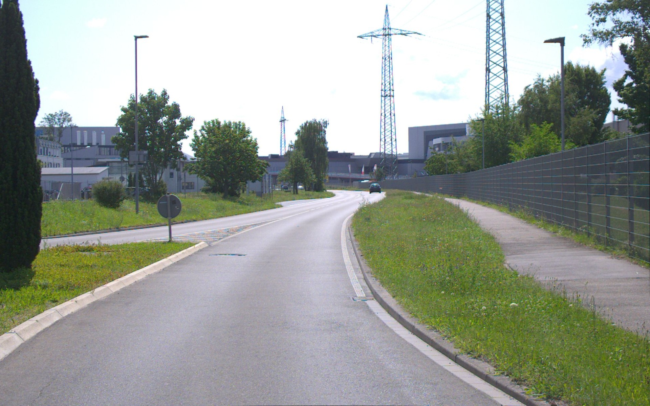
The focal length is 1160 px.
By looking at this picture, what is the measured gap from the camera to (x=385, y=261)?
20273mm

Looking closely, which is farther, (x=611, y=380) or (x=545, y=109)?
(x=545, y=109)

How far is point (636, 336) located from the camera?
10.2 m

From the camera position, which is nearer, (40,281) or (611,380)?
(611,380)

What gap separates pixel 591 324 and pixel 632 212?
411 inches

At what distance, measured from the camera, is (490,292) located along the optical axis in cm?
1370

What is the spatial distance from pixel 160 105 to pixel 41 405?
59227mm

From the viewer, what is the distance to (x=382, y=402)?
8054 millimetres

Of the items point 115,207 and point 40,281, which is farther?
point 115,207

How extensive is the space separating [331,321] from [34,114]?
635cm

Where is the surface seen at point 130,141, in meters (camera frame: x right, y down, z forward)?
(-11.07, -3.28, 66.72)

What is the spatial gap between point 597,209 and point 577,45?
7138 mm

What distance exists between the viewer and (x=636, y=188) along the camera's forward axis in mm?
20155

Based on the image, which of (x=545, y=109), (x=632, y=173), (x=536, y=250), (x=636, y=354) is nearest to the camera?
(x=636, y=354)

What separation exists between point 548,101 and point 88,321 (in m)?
69.1

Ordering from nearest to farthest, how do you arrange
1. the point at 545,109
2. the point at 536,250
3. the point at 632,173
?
the point at 632,173
the point at 536,250
the point at 545,109

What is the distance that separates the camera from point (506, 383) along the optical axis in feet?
28.1

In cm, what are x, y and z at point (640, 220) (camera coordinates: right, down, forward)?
(541, 37, 1981)

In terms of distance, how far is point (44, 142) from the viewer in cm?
1717

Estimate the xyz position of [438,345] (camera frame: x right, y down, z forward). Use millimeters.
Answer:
(1078, 1358, 10835)

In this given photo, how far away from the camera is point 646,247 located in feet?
63.4

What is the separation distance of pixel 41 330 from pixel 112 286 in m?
4.59

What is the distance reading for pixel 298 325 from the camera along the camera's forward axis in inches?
503
